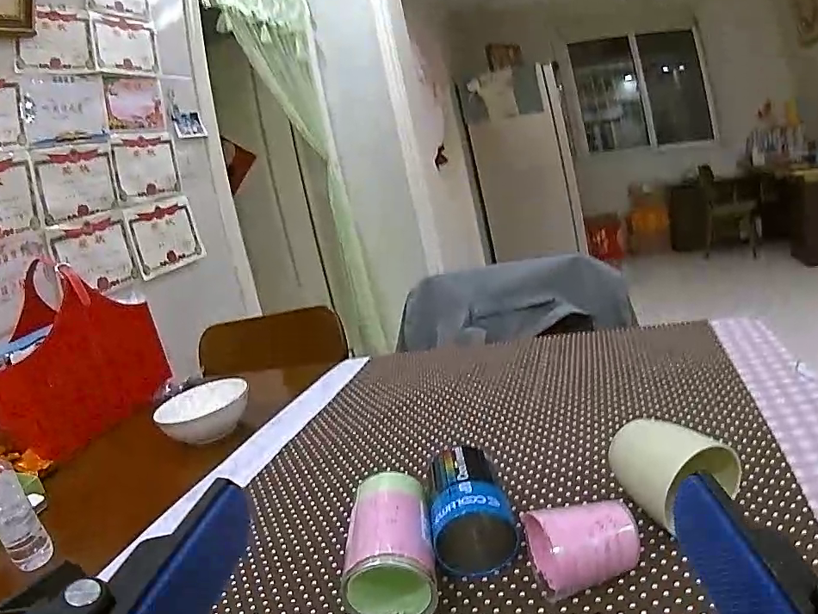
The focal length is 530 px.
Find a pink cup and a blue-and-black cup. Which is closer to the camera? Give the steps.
Pink cup: pixel (583, 547), depth ≈ 32.5 cm
Blue-and-black cup: pixel (469, 517), depth ≈ 37.7 cm
Compare the depths: 32.5 < 37.7
Closer to the camera: pink cup
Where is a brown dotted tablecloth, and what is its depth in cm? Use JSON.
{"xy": [589, 400], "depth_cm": 63.6}
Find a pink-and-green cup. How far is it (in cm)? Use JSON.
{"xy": [387, 547], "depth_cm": 34.4}
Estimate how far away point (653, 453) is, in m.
0.386
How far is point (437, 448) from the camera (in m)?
0.606
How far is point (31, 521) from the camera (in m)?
0.464
